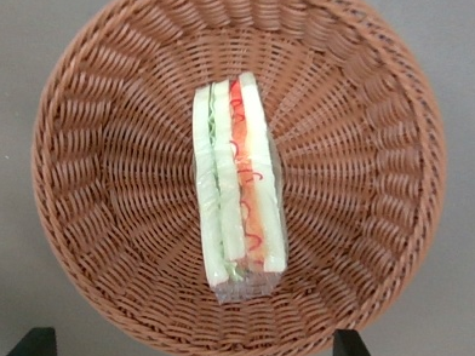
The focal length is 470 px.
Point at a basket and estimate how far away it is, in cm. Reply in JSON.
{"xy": [103, 179], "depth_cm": 38.6}
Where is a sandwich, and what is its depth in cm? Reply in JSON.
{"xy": [239, 179], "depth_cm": 28.4}
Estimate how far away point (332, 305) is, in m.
0.36
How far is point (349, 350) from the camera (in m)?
0.13
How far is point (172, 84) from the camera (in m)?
0.36
